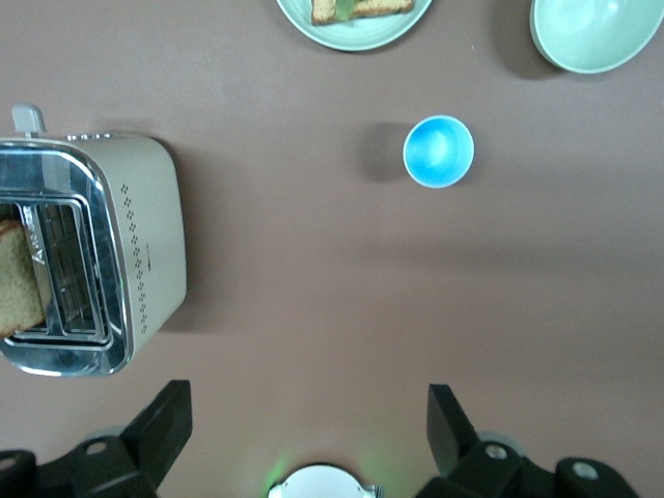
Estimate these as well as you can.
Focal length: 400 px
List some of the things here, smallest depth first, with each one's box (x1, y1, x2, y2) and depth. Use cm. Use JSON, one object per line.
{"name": "silver toaster", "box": [0, 105, 186, 377], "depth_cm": 37.8}
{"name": "bread slice", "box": [0, 220, 45, 337], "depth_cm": 39.9}
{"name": "mint green bowl", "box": [530, 0, 664, 74], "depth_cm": 45.7}
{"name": "mint green plate", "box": [277, 0, 432, 52], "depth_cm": 47.1}
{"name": "blue cup", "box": [404, 115, 474, 189], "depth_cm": 51.1}

